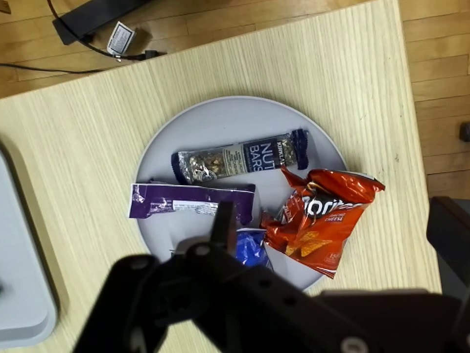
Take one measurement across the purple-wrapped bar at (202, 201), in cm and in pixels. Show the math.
Real size: about 14.4 cm
Edges: (131, 197), (253, 205)
Size in pixels = sqrt((253 - 131)^2 + (205 - 197)^2) = 122 px
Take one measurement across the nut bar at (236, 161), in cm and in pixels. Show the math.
Real size: about 15.8 cm
Edges: (174, 173), (306, 148)
Size in pixels = sqrt((306 - 174)^2 + (173 - 148)^2) = 134 px
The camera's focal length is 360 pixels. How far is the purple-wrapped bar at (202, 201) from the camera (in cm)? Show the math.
Depth = focal length * real size / size in pixels = 360 * 14.4 / 122 = 42.5 cm
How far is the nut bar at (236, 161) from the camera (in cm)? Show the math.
Depth = focal length * real size / size in pixels = 360 * 15.8 / 134 = 42.4 cm
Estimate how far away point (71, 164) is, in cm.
44.0
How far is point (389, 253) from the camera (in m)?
0.450
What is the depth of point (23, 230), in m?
0.447
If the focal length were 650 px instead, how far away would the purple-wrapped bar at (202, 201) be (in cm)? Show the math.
Depth = focal length * real size / size in pixels = 650 * 14.4 / 122 = 76.7 cm
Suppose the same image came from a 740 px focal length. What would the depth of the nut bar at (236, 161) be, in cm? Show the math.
Depth = focal length * real size / size in pixels = 740 * 15.8 / 134 = 87.3 cm
